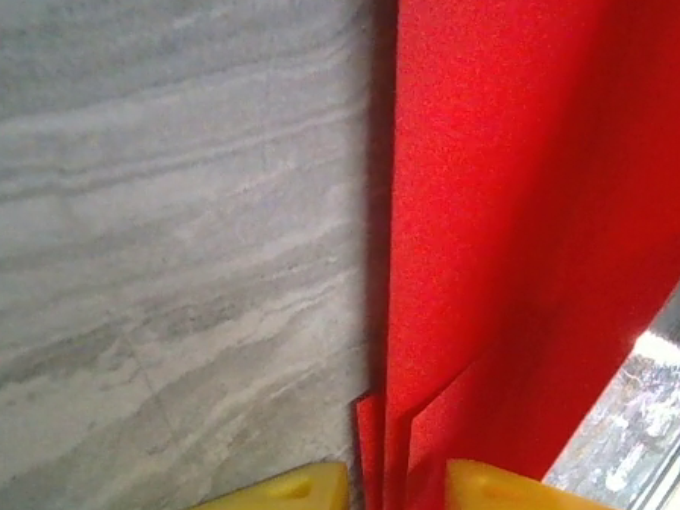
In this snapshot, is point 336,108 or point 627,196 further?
point 627,196

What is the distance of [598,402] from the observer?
16.5cm

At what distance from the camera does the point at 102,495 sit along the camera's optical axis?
2.62 inches

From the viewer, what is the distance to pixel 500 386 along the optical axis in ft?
0.365

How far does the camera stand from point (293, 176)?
6.9cm

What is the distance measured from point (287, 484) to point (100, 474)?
25 mm

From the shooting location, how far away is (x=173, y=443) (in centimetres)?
7.1

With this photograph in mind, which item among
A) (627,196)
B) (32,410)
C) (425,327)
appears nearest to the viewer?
(32,410)

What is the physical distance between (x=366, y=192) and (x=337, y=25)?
0.068ft

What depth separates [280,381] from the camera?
7.8cm

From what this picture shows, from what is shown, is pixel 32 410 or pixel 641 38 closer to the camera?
pixel 32 410

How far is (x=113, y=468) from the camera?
6.6 centimetres

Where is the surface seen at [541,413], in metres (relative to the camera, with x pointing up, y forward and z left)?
(-0.033, 0.121, -0.042)

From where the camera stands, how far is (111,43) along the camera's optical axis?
0.052 meters

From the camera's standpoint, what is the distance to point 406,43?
72 mm

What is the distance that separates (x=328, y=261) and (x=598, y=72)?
0.063 m

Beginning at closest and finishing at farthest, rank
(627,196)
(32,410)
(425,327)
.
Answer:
(32,410), (425,327), (627,196)

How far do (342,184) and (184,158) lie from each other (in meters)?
0.021

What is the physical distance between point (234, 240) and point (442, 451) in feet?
0.193

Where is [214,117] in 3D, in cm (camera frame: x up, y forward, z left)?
(1.4, 6.1, 1.2)

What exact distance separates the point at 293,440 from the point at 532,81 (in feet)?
0.211

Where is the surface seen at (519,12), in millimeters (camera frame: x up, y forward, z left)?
(34, 83, -25)

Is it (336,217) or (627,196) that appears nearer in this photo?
(336,217)
